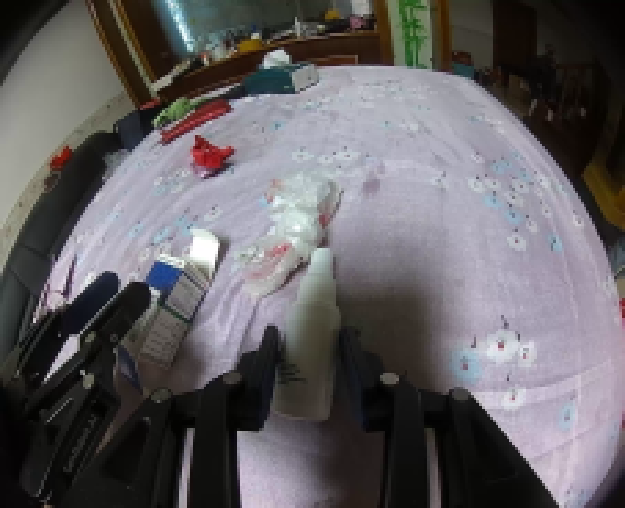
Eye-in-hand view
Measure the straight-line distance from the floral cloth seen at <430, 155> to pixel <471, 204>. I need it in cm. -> approximately 7.6 cm
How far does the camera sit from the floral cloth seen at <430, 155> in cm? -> approximately 20.5 cm
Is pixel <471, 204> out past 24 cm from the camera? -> nope
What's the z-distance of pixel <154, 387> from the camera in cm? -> approximately 13.7 cm
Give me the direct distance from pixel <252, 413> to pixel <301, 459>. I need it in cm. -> approximately 6.7 cm
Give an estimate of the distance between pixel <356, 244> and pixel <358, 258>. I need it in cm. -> approximately 1.1 cm
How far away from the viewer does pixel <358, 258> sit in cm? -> approximately 16.1 cm
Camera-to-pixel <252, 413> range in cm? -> approximately 6.7 cm
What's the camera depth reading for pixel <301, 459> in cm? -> approximately 10.1 cm
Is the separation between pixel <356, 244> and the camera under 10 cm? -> nope
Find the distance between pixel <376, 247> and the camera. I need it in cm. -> approximately 16.2 cm
